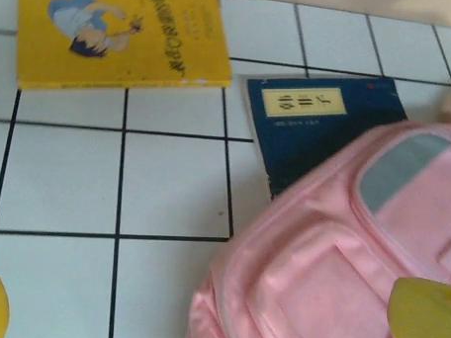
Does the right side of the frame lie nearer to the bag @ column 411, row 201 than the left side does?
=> yes
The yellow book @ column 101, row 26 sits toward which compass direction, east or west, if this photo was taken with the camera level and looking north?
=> west
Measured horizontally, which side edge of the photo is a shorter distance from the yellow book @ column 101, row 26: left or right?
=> left
